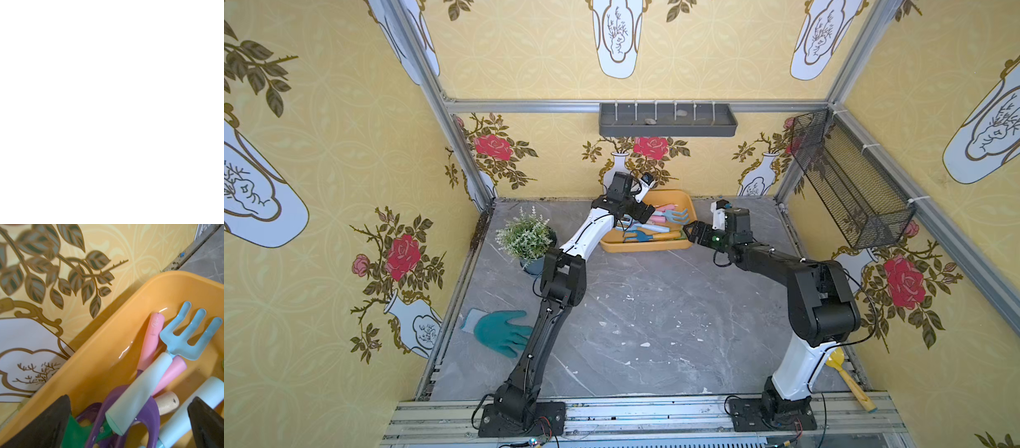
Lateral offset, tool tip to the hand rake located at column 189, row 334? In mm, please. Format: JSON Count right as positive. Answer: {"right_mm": 102}
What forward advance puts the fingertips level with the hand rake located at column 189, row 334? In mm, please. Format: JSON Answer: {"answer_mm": 120}
